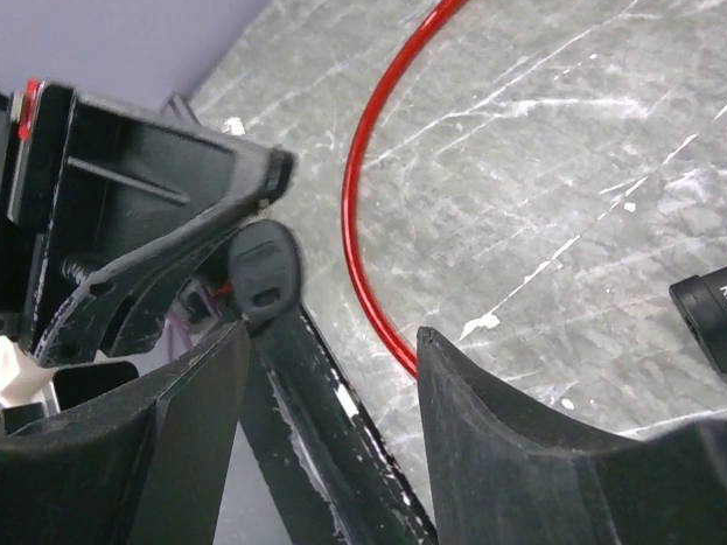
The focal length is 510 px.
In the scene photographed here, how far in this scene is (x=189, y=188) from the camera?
0.157 meters

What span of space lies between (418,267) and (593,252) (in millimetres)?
137

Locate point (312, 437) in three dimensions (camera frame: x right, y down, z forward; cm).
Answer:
(-4.6, 14.7, 45.1)

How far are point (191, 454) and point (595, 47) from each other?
424 millimetres

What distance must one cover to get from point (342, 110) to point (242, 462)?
1.205 ft

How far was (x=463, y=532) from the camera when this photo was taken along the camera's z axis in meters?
0.084

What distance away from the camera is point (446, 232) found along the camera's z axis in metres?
0.429

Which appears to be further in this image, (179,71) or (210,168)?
(179,71)

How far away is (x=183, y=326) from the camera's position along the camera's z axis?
22.47 inches

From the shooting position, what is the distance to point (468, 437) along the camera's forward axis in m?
0.080

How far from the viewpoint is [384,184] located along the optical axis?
1.558 feet

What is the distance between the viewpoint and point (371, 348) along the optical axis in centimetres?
44.1

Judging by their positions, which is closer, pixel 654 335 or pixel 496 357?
pixel 654 335

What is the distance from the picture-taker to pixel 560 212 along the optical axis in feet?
1.249

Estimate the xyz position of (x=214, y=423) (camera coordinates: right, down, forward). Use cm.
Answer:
(-3.3, 3.3, 11.0)

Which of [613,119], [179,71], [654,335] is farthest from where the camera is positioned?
[179,71]

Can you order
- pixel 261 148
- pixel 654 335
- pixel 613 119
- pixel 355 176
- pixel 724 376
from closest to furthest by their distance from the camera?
pixel 261 148, pixel 724 376, pixel 654 335, pixel 613 119, pixel 355 176

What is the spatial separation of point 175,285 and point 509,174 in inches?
11.79

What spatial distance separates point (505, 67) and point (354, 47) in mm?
180

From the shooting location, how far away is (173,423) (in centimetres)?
8.5

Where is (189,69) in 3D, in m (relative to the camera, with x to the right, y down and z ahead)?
(-0.240, -0.279, 0.687)

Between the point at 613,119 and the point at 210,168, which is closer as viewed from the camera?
the point at 210,168

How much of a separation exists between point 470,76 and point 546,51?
65 mm
